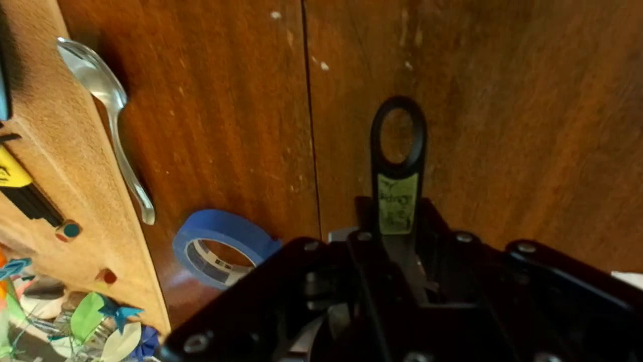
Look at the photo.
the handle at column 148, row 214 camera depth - 38cm
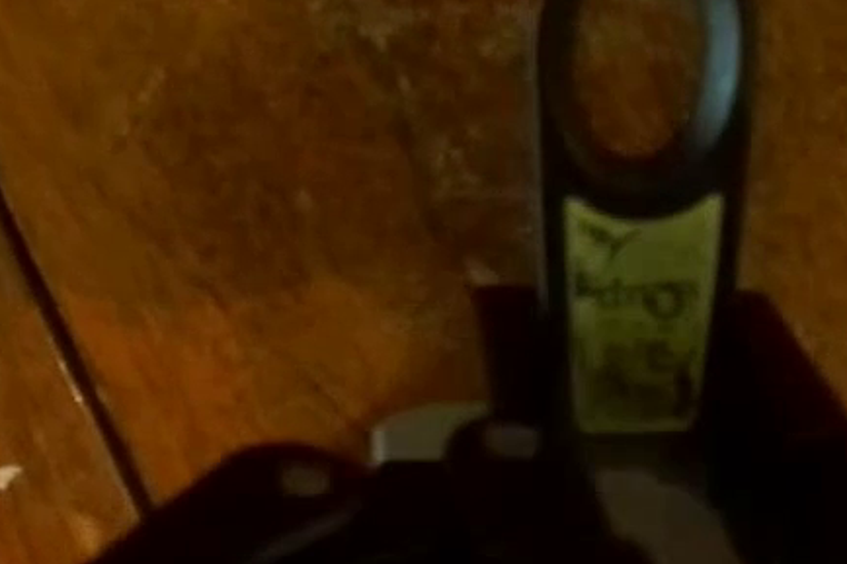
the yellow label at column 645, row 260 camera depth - 16cm
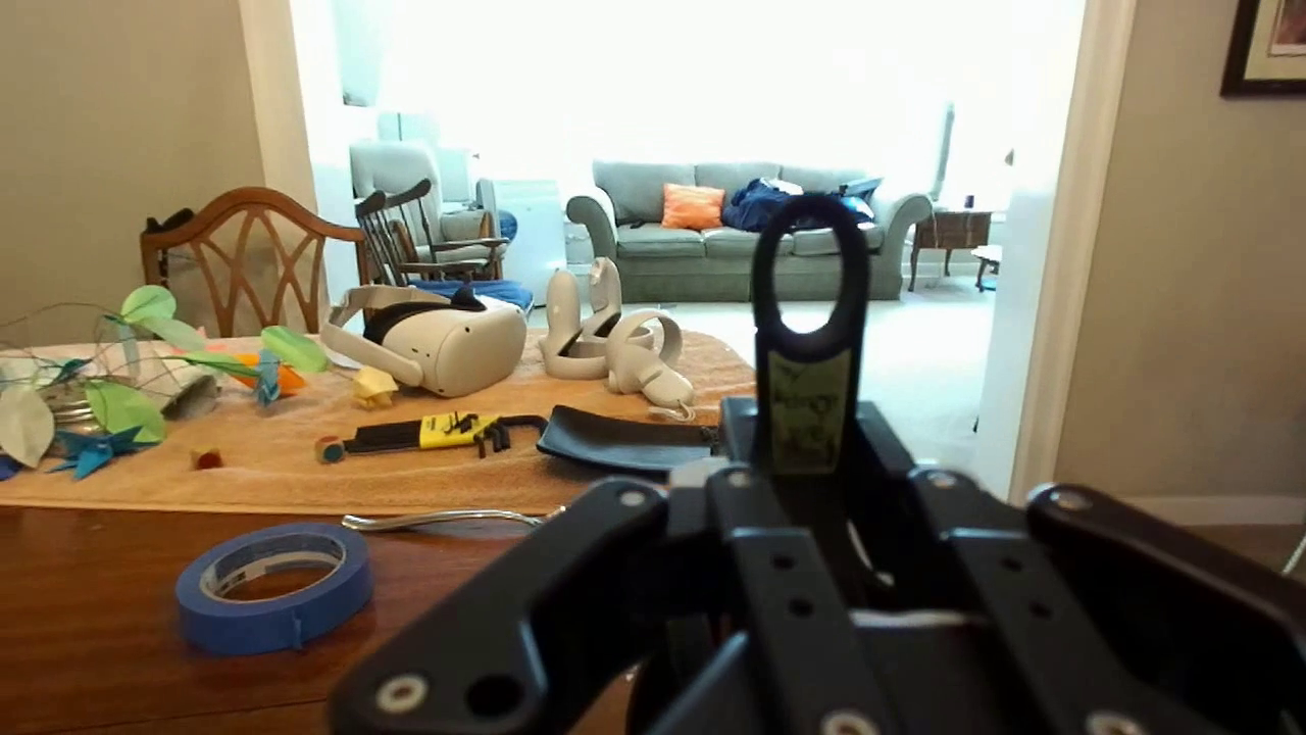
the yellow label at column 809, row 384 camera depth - 15cm
